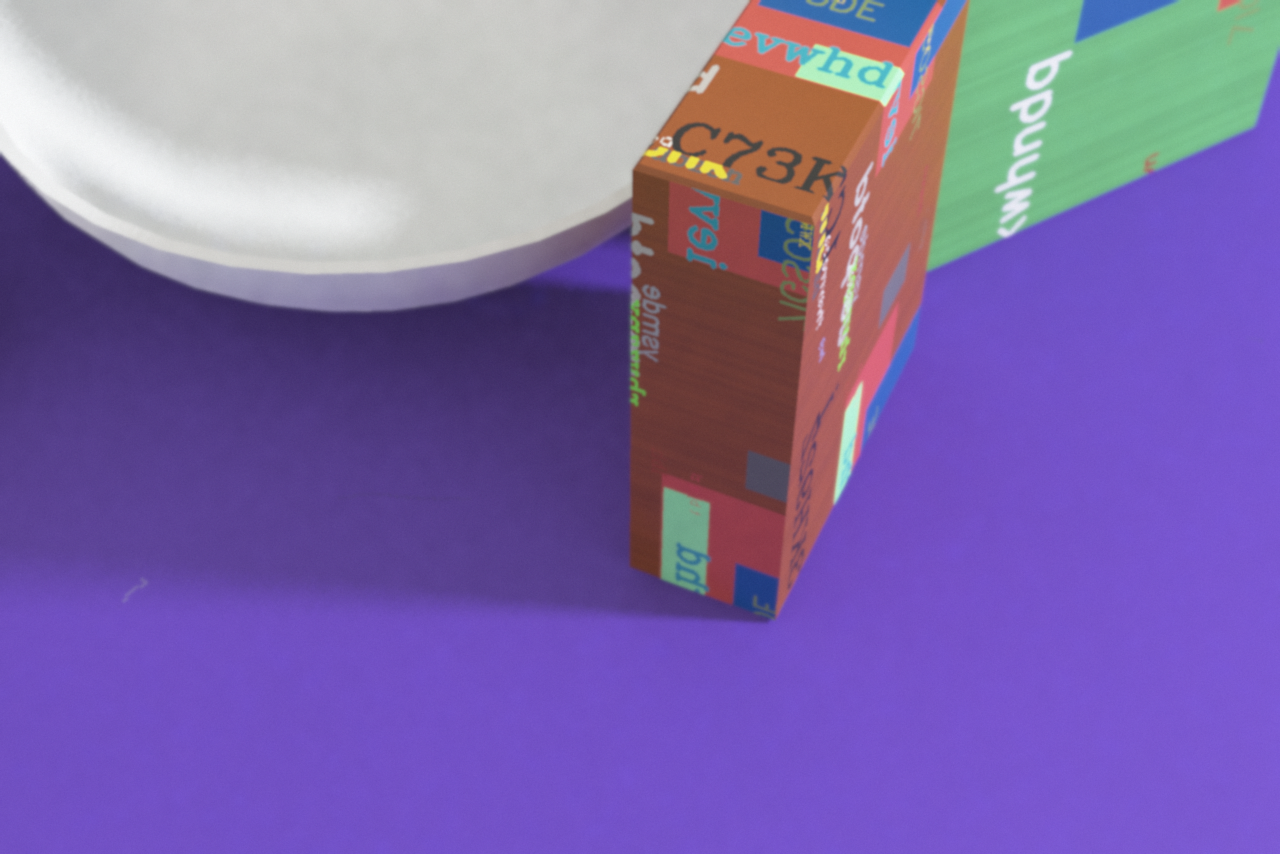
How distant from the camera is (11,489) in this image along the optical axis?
368 millimetres

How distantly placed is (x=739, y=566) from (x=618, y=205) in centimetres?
7.0

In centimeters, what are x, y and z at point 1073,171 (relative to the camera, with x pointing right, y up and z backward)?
(8.9, 5.3, -41.2)

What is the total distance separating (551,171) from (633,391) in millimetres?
112

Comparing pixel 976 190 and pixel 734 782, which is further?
pixel 976 190

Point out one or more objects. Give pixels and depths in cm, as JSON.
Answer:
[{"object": "box", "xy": [779, 280], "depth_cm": 28.9}]

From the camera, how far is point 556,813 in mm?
324

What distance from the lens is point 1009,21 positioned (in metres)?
0.367

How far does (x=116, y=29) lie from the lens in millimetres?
431

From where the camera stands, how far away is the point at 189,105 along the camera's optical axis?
0.433 meters

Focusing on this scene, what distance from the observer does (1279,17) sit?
41.5cm

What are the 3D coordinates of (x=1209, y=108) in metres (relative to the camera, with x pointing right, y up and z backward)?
(0.121, 0.068, -0.424)

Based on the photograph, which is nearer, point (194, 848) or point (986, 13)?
point (194, 848)

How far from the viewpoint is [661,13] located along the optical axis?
0.433 m

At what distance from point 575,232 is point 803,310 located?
0.079m

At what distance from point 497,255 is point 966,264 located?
0.108m

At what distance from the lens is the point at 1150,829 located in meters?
0.323

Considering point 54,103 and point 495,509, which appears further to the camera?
point 54,103
